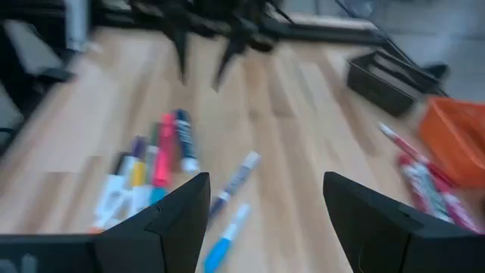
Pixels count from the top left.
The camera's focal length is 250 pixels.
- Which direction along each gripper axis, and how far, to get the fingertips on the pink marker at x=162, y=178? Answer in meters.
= left: 0.109, down: 0.096, forward: 0.166
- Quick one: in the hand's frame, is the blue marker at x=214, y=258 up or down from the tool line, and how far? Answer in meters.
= down: 0.145
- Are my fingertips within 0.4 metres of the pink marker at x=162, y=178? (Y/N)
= Y.
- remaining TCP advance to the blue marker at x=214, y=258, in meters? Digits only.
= 0.092
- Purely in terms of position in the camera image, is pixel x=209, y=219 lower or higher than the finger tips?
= Lower.
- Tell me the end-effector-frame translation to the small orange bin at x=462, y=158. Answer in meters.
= right: 0.293, down: 0.090, forward: 0.211
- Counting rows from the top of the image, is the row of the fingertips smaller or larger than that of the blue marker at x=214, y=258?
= Smaller.
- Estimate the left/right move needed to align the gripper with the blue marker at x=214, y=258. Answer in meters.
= left: 0.039
